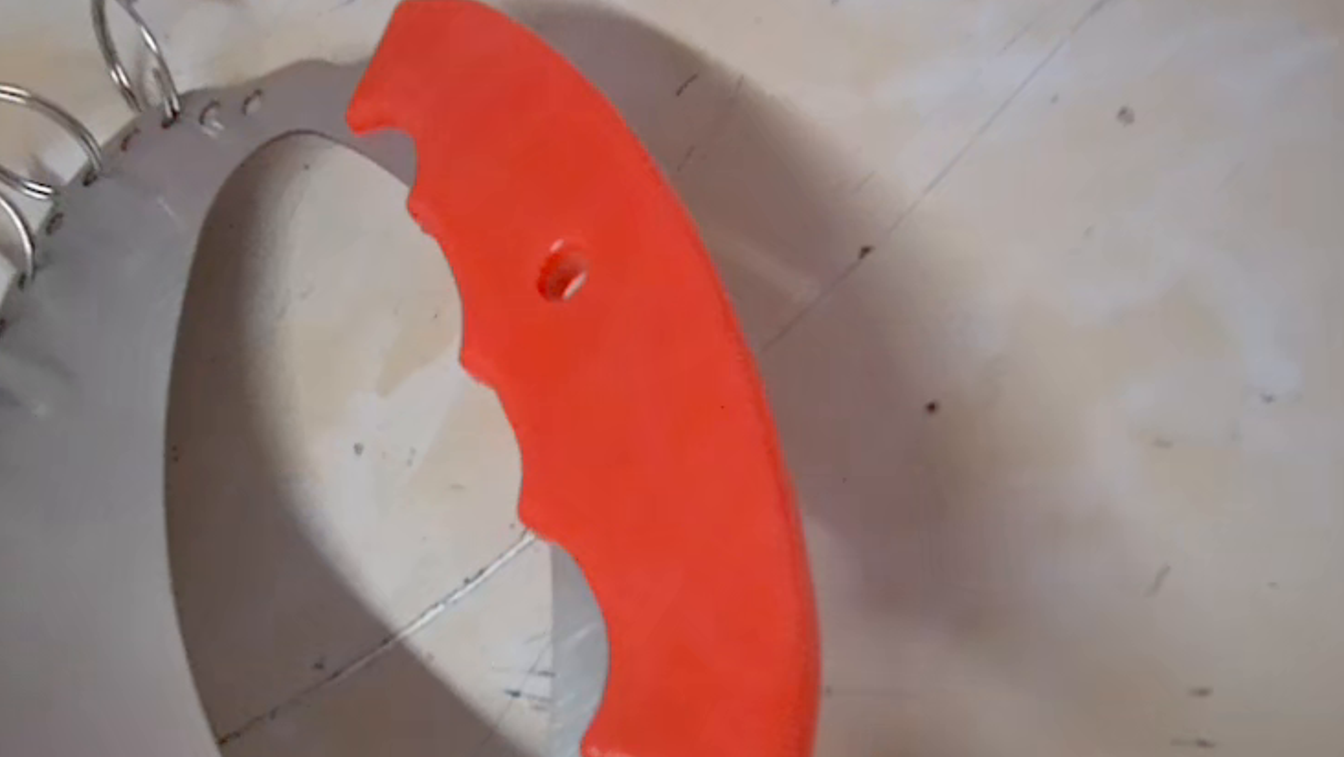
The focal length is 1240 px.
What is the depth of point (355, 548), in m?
0.17
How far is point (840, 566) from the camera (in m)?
0.15
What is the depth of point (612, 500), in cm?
12.5
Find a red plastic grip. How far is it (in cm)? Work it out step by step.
Position in the image: (599, 337)
Edges: (516, 437), (750, 351)
Size in the image = sqrt((750 - 516)^2 + (437 - 351)^2) = 249 px
Physical size: about 2.6 cm
Distance from the camera = focal length * physical size / size in the image = 1240 * 2.6 / 249 = 12.9 cm
